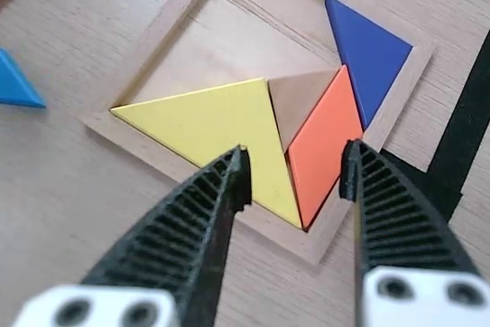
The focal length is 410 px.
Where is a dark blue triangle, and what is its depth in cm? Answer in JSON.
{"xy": [374, 55], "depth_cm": 19.7}
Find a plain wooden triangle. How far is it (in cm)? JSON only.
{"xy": [296, 94], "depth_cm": 18.8}
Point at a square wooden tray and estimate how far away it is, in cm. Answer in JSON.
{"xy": [244, 17], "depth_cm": 20.0}
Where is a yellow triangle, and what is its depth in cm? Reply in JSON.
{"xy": [199, 124], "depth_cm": 18.1}
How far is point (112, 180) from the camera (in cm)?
17.9
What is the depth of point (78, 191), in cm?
17.7
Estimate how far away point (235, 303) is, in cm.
17.4
